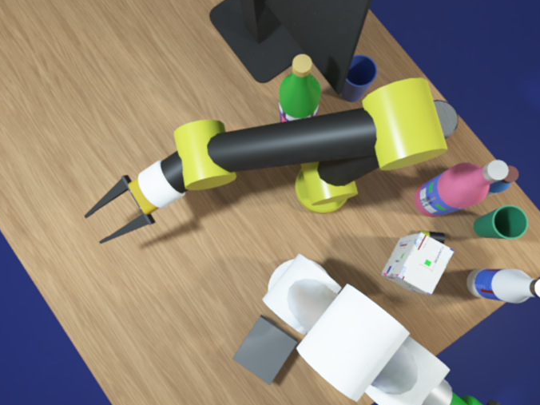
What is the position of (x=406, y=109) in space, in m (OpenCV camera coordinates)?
(0.172, -0.118, 0.571)

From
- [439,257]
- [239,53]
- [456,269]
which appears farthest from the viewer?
[239,53]

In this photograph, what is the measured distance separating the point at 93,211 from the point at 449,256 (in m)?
0.651

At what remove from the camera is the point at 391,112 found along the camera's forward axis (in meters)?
0.578

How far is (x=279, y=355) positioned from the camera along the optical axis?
89.7cm

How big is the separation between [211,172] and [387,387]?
414mm

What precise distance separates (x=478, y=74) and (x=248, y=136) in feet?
4.306

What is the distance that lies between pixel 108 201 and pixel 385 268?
1.862 ft

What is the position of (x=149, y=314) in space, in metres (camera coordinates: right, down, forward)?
(-0.258, 0.240, 0.955)

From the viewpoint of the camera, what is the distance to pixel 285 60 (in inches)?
39.92

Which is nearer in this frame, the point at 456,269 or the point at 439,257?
the point at 439,257

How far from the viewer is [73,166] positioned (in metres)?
1.007

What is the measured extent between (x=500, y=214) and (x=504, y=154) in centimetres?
83.2

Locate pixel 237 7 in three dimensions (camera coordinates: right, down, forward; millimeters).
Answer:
(-74, -447, 1036)

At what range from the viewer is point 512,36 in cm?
168.7

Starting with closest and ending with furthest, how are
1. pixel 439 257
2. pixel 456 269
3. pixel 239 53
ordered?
pixel 439 257
pixel 456 269
pixel 239 53

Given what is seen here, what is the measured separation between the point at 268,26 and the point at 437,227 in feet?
1.905

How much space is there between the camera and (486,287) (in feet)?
2.798

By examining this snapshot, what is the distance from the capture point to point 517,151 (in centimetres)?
162.6

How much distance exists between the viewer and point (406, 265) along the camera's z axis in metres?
0.806

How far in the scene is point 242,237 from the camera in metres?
0.972

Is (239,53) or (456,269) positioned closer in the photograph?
(456,269)
